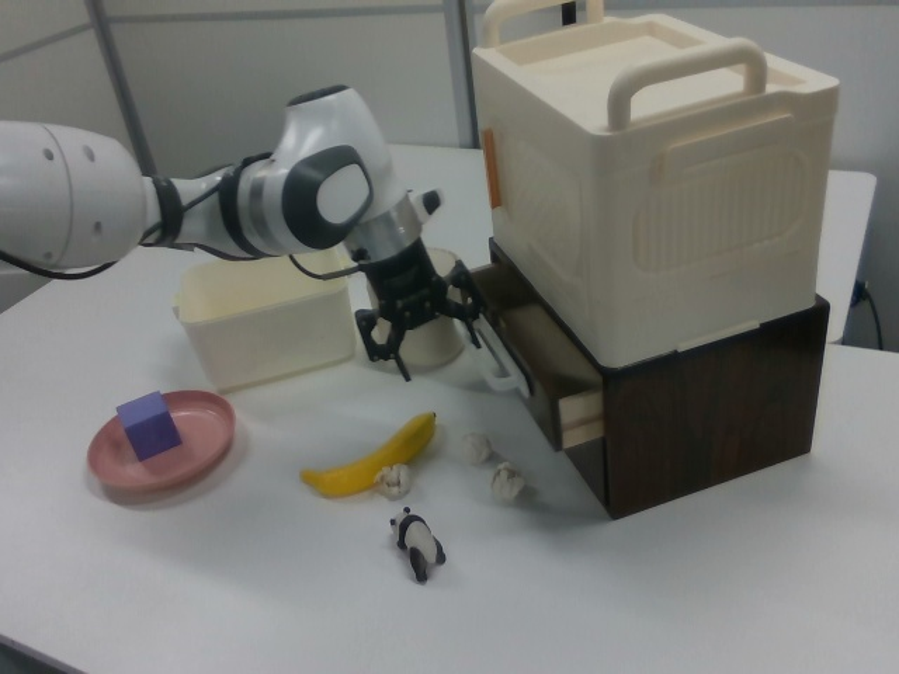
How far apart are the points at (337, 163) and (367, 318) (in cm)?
21.9
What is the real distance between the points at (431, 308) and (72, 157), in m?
0.450
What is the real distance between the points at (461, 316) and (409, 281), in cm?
9.1
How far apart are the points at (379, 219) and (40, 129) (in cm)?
35.4
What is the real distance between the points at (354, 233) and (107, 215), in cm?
31.0
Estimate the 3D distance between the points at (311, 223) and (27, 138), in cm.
26.3
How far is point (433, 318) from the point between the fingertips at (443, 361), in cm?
6.7
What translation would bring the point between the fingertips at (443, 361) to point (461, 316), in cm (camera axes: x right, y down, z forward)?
2.1, -5.3, -3.6
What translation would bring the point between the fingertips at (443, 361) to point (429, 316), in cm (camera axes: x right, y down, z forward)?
-1.6, -5.3, -4.3
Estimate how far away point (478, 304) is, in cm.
98.7
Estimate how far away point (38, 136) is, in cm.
60.1
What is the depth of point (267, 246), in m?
0.833
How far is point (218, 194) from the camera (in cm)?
83.9
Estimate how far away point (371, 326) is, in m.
0.973
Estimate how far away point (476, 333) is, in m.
1.010
